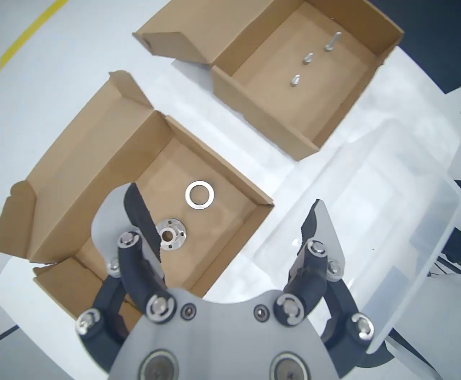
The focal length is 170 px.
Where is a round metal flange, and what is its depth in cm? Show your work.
Pixel: (171, 231)
Opposite edges: (168, 218), (175, 249)
Apparent span = sqrt((175 - 168)^2 + (249 - 218)^2) = 32 px
Physical span ≈ 5.5 cm
Distance from the camera = focal length * physical span / apparent span = 170 * 5.5 / 32 = 29.2 cm
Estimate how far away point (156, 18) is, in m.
0.365
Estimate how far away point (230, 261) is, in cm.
24.8
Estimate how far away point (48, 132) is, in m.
0.421
